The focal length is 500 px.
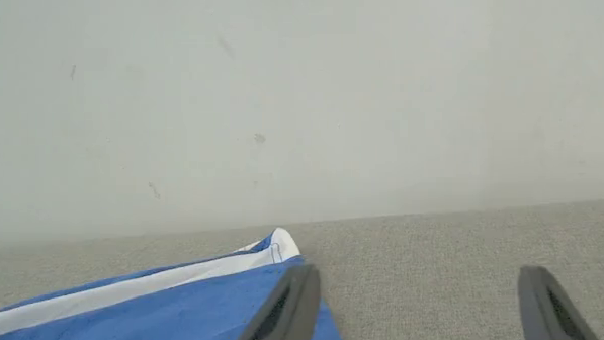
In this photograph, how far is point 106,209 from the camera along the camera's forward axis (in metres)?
0.563

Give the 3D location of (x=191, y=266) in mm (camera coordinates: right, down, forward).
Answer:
(-78, 70, 381)

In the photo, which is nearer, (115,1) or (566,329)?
(566,329)

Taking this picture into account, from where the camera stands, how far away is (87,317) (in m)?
0.344

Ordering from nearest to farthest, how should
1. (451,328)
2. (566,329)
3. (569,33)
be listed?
1. (566,329)
2. (451,328)
3. (569,33)

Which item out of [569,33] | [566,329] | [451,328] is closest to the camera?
[566,329]

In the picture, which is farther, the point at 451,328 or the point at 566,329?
the point at 451,328

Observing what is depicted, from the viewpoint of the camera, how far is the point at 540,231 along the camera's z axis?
1.186 feet

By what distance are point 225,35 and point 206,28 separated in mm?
16

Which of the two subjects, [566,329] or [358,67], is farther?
[358,67]

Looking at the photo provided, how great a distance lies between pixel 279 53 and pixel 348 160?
115 millimetres

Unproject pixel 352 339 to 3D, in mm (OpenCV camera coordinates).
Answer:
(28, 100, 288)

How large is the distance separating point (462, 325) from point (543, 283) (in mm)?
206

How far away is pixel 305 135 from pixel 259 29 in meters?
0.099

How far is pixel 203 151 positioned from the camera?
0.530 m

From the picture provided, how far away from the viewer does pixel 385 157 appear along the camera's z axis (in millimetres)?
507

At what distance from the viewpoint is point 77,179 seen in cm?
55.6

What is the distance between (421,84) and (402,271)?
0.209 m

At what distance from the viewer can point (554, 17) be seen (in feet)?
1.461

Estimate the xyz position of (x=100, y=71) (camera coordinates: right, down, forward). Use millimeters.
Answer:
(-174, -84, 519)

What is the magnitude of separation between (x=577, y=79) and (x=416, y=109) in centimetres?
15.9

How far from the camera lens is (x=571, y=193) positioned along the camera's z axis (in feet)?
1.613

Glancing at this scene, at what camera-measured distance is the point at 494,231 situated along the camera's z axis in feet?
1.231
